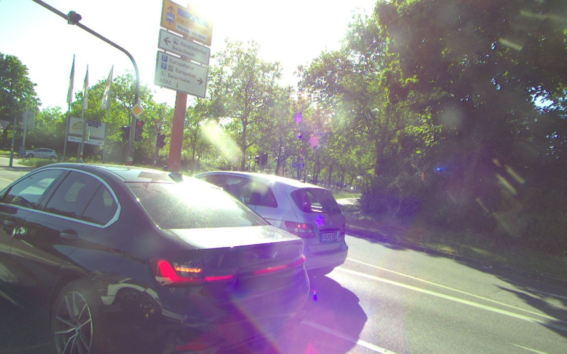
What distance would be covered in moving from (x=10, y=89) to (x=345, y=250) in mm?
64736

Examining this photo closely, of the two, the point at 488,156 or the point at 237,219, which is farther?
the point at 488,156

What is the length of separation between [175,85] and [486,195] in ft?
43.6

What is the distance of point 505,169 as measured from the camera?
55.0 feet

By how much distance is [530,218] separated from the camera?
11.7 m

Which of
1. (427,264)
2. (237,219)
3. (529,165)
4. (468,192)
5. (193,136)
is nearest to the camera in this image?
(237,219)

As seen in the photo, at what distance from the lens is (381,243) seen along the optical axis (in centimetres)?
1186

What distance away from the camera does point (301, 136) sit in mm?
32805

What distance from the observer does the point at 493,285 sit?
741cm

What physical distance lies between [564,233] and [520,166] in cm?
525

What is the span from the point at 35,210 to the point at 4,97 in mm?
62011

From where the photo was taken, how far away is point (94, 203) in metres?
2.96

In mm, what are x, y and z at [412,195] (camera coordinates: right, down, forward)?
(5468, 762, 15098)

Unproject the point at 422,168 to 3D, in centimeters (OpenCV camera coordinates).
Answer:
(751, -47, 1916)

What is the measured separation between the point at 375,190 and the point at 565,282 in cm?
1032

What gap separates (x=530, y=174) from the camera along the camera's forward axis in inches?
557

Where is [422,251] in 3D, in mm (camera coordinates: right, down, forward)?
(4368, 2264, 11114)

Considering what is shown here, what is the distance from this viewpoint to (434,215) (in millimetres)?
14843

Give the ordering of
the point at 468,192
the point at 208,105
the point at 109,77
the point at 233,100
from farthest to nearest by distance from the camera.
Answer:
the point at 233,100
the point at 109,77
the point at 208,105
the point at 468,192

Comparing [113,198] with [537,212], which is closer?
[113,198]

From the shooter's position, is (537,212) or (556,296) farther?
(537,212)

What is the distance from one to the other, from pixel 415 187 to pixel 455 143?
10.5ft

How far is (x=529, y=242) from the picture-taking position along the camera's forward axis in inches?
440
